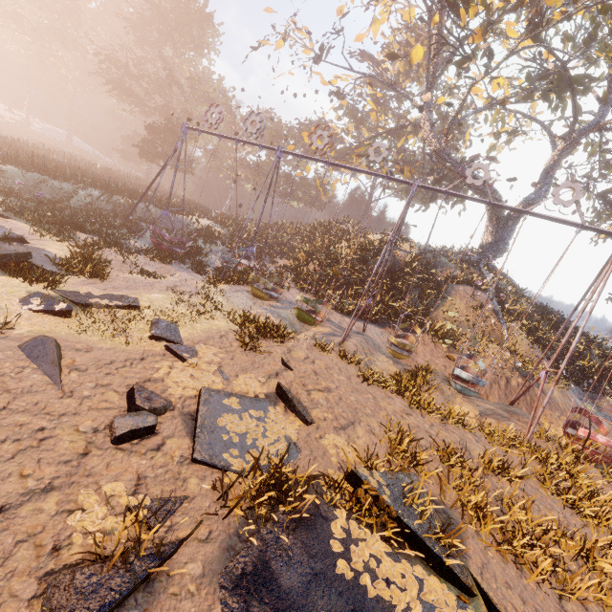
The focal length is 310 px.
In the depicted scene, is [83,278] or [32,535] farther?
[83,278]

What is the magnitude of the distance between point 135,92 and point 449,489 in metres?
61.1

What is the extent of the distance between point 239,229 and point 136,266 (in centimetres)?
1491

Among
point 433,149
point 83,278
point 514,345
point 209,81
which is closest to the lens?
point 83,278

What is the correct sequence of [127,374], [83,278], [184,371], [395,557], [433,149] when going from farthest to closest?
[433,149]
[83,278]
[184,371]
[127,374]
[395,557]

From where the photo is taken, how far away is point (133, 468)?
384 centimetres

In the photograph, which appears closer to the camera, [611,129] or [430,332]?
[430,332]

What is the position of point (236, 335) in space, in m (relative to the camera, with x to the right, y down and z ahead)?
(-1.97, 0.83, 8.70)

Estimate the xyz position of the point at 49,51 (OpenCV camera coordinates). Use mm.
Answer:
(-43474, -43150, 51812)

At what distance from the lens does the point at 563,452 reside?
328 inches

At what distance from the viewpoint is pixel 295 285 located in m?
17.8

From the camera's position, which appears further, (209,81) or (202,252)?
(209,81)

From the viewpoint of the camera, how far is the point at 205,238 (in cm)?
2039

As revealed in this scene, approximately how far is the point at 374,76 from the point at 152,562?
26.3m

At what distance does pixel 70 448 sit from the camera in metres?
3.80

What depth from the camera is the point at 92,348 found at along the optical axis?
5.85 meters

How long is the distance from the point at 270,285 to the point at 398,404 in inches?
273

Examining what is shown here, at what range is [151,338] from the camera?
6832mm

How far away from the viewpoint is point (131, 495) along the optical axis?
11.5 ft

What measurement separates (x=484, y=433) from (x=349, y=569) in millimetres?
6181

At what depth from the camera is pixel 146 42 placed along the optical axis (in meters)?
43.5

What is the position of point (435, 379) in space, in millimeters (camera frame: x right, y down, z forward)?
(4353, 2458, 10281)

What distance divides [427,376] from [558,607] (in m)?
6.67
